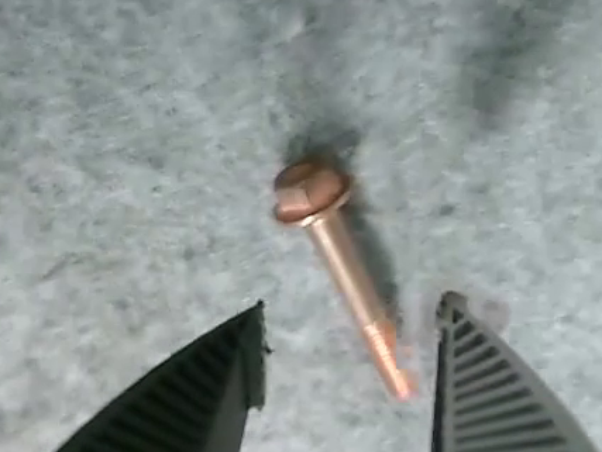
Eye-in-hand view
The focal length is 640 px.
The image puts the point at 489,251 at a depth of 177mm.
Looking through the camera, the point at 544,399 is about 94mm away.
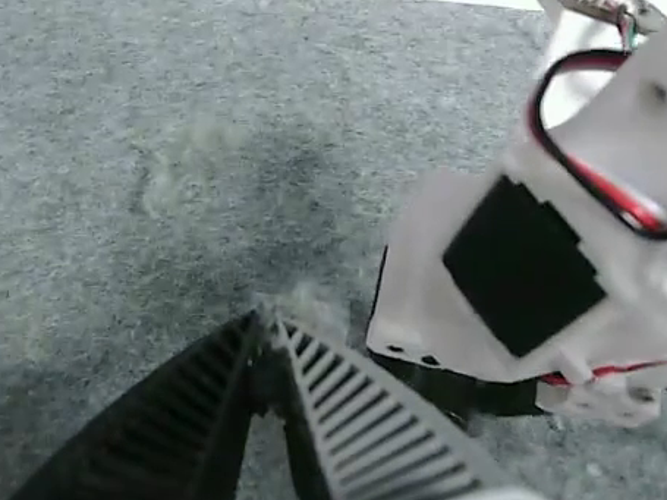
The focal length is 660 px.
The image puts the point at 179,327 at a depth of 245mm.
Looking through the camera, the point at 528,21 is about 426mm away.
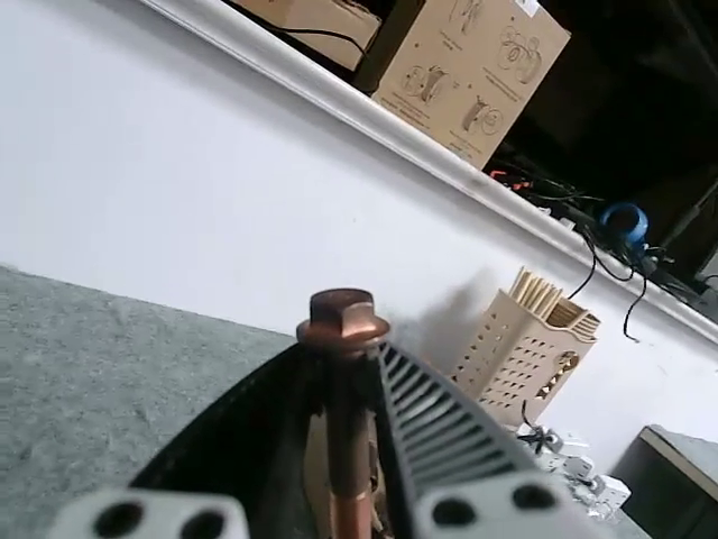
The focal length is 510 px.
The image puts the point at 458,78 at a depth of 521mm.
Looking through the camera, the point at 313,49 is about 427mm away.
